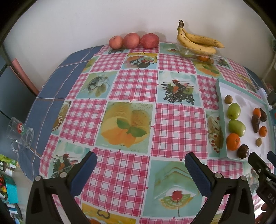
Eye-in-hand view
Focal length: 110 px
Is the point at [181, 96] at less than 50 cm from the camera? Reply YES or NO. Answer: YES
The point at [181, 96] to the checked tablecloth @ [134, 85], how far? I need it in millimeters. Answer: About 131 mm apart.
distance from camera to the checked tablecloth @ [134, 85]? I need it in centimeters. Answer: The depth is 28 cm.
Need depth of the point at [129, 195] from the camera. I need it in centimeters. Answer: 16 cm.
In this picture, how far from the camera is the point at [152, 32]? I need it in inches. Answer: Depth: 15 in.
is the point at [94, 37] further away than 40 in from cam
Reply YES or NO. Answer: NO
